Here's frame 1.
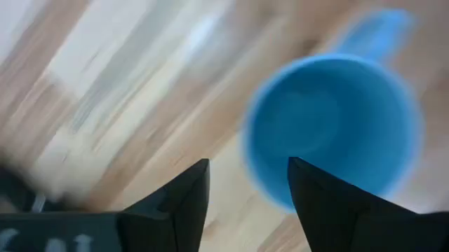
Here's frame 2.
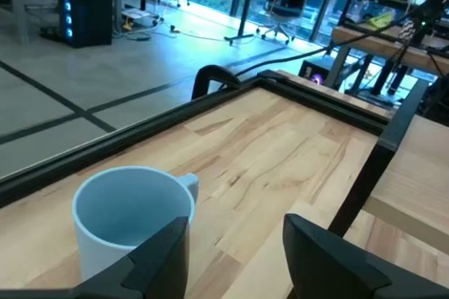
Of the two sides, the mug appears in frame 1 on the right.
